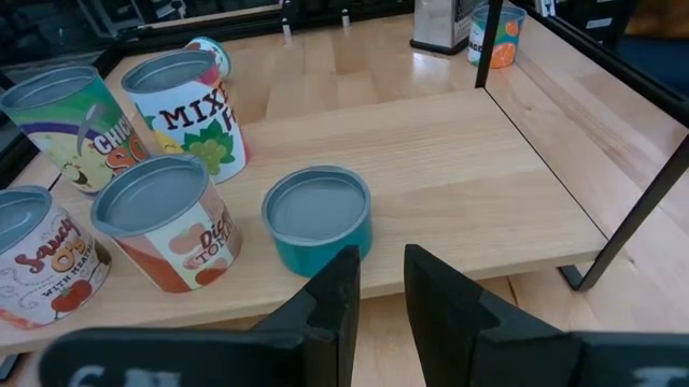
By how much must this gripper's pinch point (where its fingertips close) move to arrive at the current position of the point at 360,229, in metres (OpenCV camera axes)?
(-0.003, -0.001, 0.083)

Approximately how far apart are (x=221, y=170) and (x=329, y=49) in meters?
0.36

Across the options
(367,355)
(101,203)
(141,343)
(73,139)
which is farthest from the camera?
(73,139)

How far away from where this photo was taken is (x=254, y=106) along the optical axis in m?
0.45

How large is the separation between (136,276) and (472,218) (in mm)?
219

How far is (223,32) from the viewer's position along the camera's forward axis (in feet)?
2.06

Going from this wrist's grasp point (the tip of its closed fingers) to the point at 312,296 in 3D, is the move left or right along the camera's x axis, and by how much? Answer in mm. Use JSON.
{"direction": "left", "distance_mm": 17}

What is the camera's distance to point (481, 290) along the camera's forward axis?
74mm

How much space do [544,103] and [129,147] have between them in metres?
0.42

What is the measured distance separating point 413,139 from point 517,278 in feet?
0.44

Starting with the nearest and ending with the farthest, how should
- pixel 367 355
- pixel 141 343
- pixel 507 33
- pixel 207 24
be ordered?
1. pixel 141 343
2. pixel 367 355
3. pixel 507 33
4. pixel 207 24

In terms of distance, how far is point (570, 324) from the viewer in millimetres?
217

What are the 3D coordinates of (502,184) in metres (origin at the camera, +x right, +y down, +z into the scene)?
(0.108, -0.009, 0.244)

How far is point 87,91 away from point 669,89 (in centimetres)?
54.3

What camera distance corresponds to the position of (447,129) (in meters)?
0.30

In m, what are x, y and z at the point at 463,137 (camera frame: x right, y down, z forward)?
(0.096, -0.050, 0.288)

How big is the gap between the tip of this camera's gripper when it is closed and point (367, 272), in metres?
0.10

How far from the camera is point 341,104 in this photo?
0.43 metres

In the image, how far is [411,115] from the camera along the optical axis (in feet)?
1.04

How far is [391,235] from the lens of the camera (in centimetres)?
22.3

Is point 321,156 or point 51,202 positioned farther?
point 321,156

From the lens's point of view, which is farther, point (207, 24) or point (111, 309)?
point (207, 24)

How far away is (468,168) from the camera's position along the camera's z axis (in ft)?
0.85

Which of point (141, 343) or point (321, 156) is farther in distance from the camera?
point (321, 156)

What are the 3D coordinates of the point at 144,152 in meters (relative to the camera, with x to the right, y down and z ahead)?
(-0.172, -0.039, 0.294)

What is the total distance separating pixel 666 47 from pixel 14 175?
1522 mm

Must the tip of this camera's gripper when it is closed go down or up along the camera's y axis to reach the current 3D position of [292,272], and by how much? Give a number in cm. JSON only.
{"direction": "down", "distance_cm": 2.6}
